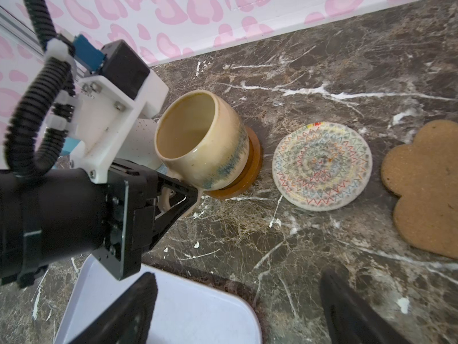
In the photo, the brown coaster at column 244, row 181 is found to the right of the gripper.
Compared with the fingertips, the pale yellow cup at column 202, row 123 sits off to the side by 3.9 cm left.
The paw-shaped cork coaster at column 448, row 173 lies ahead of the gripper tips, along the gripper axis, by 9.1 cm.
The image puts the pale yellow cup at column 202, row 123 at a depth of 24.5 cm.
For a straight-on approach to the paw-shaped cork coaster at column 448, row 173, shift the end effector 19.4 cm right and 0.7 cm up.
